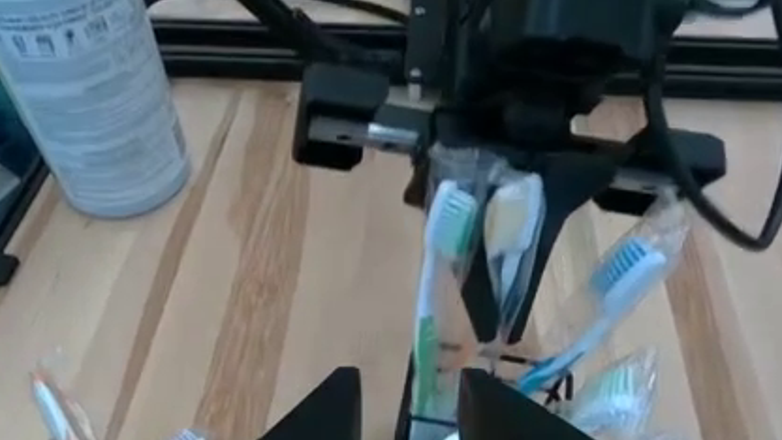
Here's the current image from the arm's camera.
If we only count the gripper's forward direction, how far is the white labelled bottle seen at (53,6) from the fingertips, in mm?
I'd say 292 mm.
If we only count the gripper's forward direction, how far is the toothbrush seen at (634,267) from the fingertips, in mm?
I'd say 105 mm.
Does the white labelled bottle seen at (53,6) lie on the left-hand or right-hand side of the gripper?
Left, I think.
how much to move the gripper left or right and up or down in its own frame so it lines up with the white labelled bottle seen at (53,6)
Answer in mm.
Move 185 mm to the left and 86 mm up.
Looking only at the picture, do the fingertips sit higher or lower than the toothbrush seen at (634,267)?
In the picture, the fingertips appear lower than the toothbrush seen at (634,267).
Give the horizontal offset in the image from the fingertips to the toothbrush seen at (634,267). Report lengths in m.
I'd say 0.087 m to the right.
